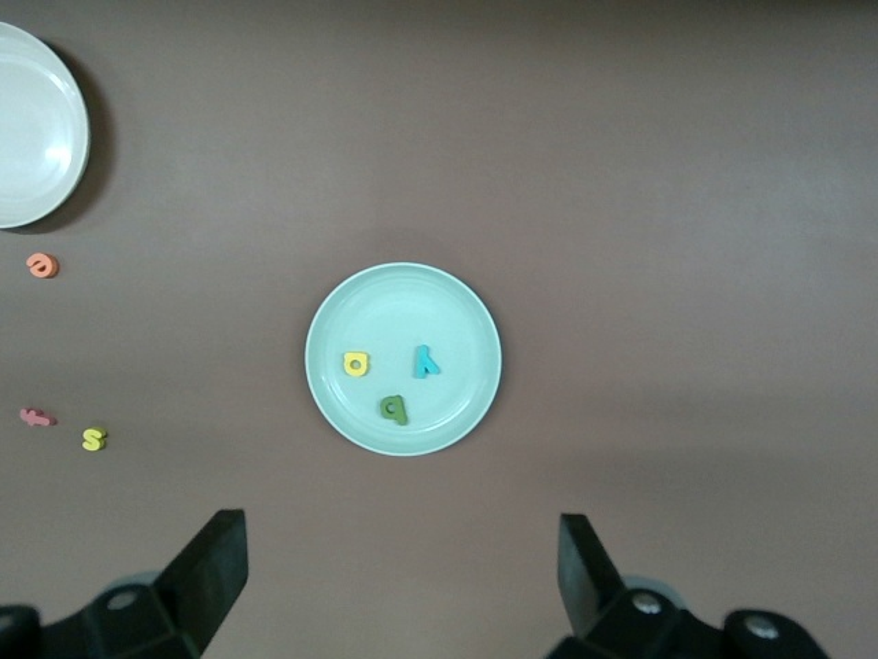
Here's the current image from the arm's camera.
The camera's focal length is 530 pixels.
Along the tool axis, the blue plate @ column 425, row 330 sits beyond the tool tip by 39.3 cm.
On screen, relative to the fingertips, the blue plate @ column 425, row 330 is higher.
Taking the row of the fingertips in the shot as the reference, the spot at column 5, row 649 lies below it.
